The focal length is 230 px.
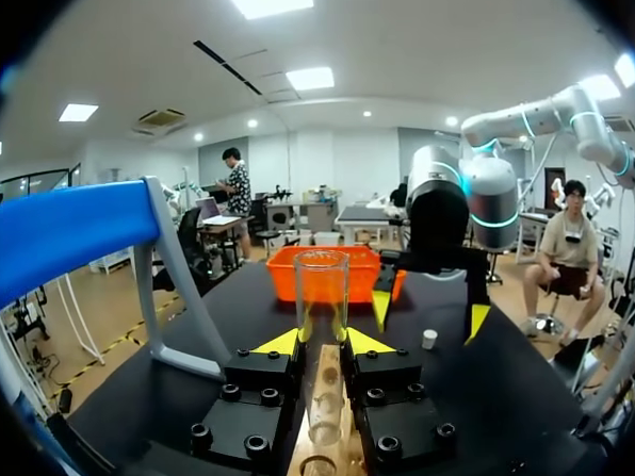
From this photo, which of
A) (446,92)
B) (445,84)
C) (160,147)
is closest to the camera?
(445,84)

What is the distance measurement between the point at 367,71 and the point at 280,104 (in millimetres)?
1649

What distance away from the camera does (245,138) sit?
5.31 meters

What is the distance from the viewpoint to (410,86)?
270.3 centimetres

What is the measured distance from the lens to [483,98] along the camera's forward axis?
2416mm

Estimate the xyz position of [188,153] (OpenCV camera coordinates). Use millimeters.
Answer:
(-3639, -2399, 5306)

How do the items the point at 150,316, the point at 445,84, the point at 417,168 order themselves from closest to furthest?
the point at 150,316 < the point at 417,168 < the point at 445,84

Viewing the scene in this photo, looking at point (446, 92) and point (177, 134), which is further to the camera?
point (177, 134)

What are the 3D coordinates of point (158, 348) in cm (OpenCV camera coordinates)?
(-25.4, 17.2, 26.0)

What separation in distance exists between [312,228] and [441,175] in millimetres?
3720

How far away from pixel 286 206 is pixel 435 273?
3856mm

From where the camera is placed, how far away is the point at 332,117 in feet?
13.91

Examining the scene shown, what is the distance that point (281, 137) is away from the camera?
17.016 ft

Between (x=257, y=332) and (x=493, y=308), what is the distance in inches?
19.43

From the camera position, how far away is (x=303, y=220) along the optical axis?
410.0 centimetres

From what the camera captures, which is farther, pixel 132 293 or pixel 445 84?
pixel 445 84

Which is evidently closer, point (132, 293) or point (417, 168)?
point (417, 168)

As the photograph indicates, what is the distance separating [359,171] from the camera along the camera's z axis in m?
4.98

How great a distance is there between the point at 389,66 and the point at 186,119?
3.62 metres

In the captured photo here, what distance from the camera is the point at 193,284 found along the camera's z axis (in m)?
0.23

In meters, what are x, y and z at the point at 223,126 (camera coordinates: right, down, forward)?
(-1.987, -2.373, 4.060)

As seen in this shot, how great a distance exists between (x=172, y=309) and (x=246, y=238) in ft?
4.70

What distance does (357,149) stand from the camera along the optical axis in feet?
16.04
